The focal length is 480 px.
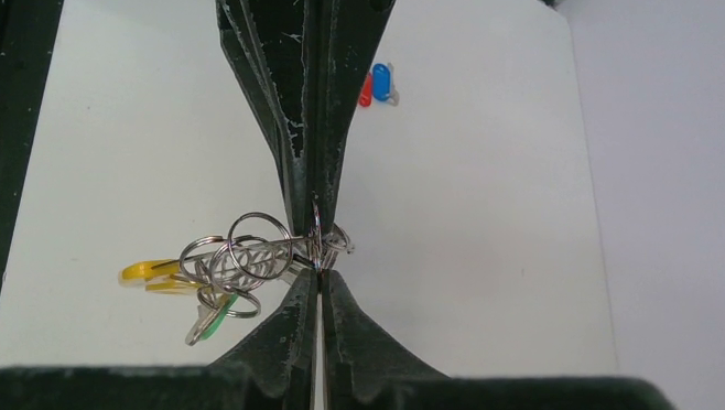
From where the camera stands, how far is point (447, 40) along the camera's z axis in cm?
62.7

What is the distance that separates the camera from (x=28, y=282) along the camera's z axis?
29.8cm

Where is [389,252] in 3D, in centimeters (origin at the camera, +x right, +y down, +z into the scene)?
(2.6, 4.9, 48.0)

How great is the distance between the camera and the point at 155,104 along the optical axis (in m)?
0.383

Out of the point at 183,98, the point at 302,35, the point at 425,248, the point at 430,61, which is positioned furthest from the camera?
the point at 430,61

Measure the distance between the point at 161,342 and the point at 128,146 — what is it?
0.154 metres

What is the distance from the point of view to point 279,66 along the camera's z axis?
0.410 ft

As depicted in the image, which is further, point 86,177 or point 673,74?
point 673,74

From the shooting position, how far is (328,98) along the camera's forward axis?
5.19 inches

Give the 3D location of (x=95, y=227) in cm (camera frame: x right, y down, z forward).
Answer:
(-19.6, 1.6, 33.1)

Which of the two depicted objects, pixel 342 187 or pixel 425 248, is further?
pixel 425 248

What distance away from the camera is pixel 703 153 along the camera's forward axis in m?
0.619

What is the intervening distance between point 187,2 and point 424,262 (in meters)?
0.340

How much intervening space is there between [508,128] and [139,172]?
0.472 m

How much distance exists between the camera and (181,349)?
0.342 metres

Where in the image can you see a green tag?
(212, 315)

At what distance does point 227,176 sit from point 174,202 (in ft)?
0.170

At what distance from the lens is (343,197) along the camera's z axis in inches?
18.34
